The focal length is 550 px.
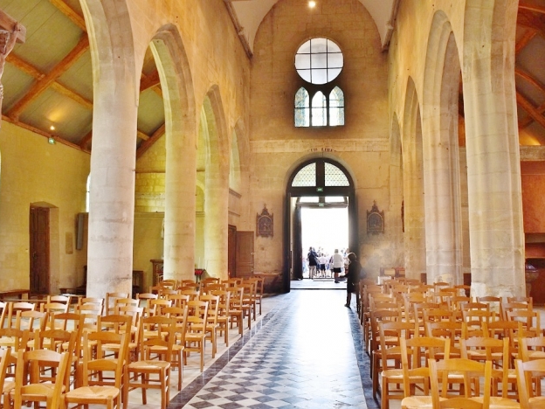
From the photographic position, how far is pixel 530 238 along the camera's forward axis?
14.6 meters

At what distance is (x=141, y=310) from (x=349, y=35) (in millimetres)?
17936

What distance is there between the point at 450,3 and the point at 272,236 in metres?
12.4

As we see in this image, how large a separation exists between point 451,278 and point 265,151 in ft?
35.4

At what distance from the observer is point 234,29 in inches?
748

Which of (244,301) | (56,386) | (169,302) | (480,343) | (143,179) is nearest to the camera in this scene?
(56,386)

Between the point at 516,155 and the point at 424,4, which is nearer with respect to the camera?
the point at 516,155

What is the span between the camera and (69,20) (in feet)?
43.4

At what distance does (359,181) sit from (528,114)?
6926 mm

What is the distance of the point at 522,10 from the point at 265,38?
1142 cm

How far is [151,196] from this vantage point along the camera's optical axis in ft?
68.2

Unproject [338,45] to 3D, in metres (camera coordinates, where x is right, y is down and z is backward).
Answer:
(2.64, -6.33, -21.75)

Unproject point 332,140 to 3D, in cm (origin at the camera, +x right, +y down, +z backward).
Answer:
(234, -251, -2130)

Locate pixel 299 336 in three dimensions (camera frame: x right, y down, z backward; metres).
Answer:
(0.47, 2.35, -9.67)

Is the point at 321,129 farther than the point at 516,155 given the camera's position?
Yes

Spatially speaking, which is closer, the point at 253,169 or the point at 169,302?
the point at 169,302

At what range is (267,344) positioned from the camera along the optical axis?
8783 mm

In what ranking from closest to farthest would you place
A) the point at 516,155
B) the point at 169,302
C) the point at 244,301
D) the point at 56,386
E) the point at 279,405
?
the point at 56,386 < the point at 279,405 < the point at 169,302 < the point at 516,155 < the point at 244,301

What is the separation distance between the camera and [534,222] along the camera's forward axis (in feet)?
47.0

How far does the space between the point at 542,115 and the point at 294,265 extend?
1397 cm

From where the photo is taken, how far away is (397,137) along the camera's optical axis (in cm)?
2033

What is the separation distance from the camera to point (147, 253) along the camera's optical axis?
19.7m

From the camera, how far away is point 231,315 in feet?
31.9
